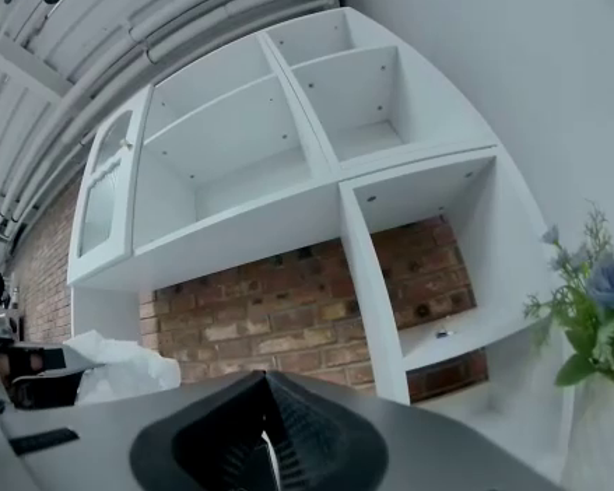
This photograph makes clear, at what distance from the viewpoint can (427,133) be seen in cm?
44.0

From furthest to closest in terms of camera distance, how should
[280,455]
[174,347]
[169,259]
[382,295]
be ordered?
[174,347] → [169,259] → [382,295] → [280,455]

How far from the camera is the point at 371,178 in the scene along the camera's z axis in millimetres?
295

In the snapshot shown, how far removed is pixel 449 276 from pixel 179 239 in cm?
62.3

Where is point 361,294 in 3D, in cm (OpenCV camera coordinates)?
(10.1, 8.7, 38.0)

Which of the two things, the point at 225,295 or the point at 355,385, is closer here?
the point at 355,385

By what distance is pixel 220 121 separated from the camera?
18.01 inches

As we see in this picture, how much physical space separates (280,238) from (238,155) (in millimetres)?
324

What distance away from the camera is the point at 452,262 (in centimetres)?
51.7

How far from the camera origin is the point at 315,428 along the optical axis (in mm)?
60

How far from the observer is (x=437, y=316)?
0.485m

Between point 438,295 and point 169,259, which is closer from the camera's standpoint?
point 169,259

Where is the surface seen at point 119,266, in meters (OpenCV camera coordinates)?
(-0.401, 0.037, 0.344)

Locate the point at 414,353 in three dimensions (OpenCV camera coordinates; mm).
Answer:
(137, 127, 233)

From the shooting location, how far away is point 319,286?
0.555m

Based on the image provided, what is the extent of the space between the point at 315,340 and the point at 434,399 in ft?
1.041

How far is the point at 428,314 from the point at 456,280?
11.5 cm

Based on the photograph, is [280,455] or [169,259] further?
[169,259]

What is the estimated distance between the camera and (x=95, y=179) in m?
0.419

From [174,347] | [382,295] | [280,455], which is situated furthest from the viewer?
[174,347]

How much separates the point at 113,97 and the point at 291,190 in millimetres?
1516

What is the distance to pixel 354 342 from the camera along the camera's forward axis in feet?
1.646

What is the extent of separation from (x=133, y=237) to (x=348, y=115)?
2.039 ft
